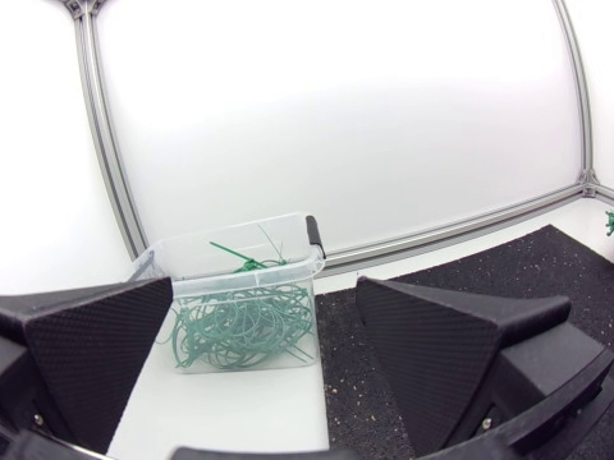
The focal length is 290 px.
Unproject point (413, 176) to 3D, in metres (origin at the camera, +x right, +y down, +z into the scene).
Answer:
(0.236, -0.111, 0.597)

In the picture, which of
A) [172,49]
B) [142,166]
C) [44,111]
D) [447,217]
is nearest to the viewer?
[44,111]

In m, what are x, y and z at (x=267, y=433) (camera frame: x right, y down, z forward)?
(-0.035, 0.244, 0.281)

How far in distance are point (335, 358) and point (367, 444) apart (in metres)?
0.147

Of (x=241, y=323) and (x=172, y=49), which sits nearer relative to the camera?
(x=241, y=323)

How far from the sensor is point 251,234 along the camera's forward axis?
471mm

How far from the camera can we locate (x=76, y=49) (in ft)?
1.241

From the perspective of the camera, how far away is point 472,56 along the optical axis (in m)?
0.508

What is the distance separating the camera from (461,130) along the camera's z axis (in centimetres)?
56.8

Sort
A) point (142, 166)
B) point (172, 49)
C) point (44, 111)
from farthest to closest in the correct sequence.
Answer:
point (142, 166), point (172, 49), point (44, 111)

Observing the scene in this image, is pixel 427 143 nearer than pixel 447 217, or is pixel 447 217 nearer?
pixel 427 143

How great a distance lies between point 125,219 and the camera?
53.9cm

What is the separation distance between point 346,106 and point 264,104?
0.163m

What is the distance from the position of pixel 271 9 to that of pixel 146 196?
48.6 centimetres

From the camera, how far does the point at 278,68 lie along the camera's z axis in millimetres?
499

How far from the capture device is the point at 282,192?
58.8 cm

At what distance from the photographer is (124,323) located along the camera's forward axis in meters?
0.056

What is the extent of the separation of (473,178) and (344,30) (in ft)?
1.451

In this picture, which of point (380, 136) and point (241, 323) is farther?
point (380, 136)

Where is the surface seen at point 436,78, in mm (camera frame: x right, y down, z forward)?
(295, -317, 524)

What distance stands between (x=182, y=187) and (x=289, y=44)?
0.373 meters

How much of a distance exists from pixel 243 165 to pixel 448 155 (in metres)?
0.452

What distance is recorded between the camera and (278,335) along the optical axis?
1.152ft
